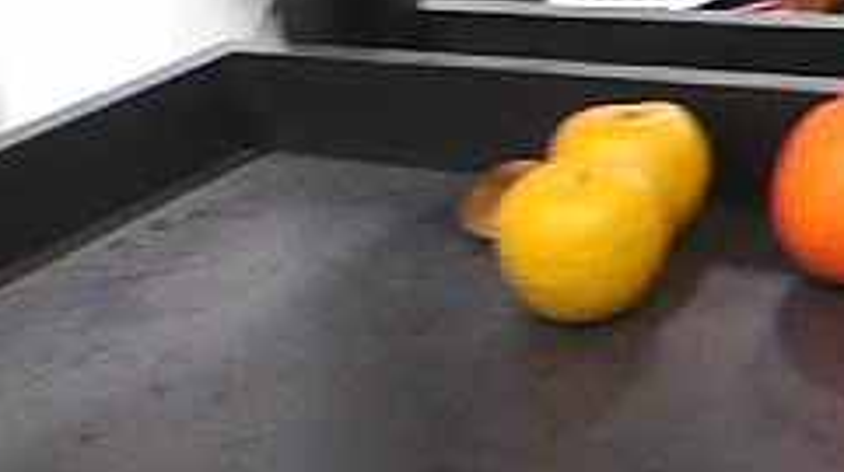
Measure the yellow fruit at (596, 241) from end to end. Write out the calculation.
Real span ≈ 8.4 cm
Opposite edges: (499, 241), (670, 241)
Span in pixels = 670 − 499 = 171 px
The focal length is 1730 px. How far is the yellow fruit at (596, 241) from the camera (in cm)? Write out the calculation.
Depth = focal length × real span ÷ span in pixels = 1730 × 8.4 ÷ 171 = 85.0 cm
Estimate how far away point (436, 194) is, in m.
1.040
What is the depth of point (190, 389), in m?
0.828
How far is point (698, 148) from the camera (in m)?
0.915
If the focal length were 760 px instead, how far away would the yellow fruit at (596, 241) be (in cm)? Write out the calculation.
Depth = focal length × real span ÷ span in pixels = 760 × 8.4 ÷ 171 = 37.3 cm
